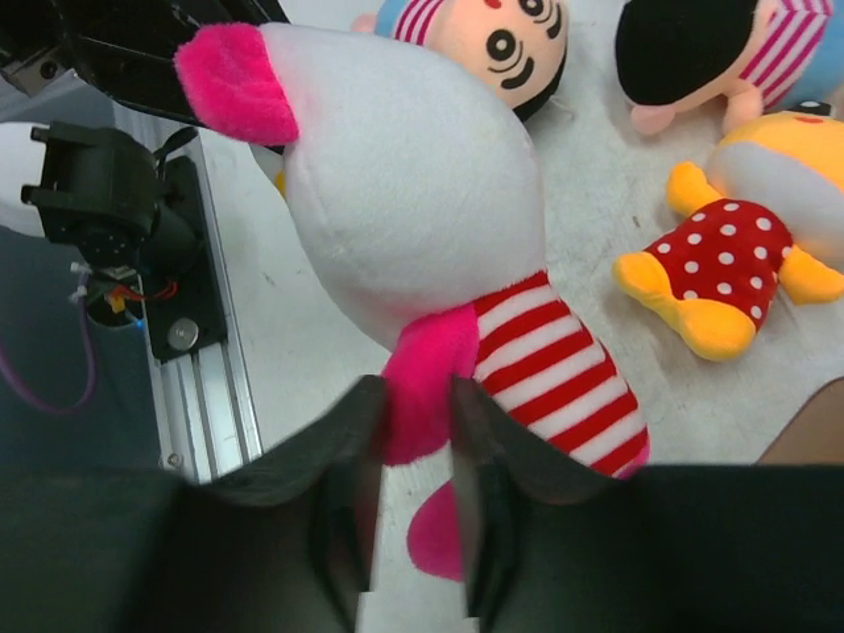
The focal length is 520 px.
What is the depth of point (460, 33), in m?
0.377
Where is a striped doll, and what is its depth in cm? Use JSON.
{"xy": [762, 53], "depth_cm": 36.3}
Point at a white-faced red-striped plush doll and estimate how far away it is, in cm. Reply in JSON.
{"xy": [414, 183], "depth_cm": 13.1}
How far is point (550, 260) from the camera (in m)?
0.417
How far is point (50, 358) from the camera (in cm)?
48.2
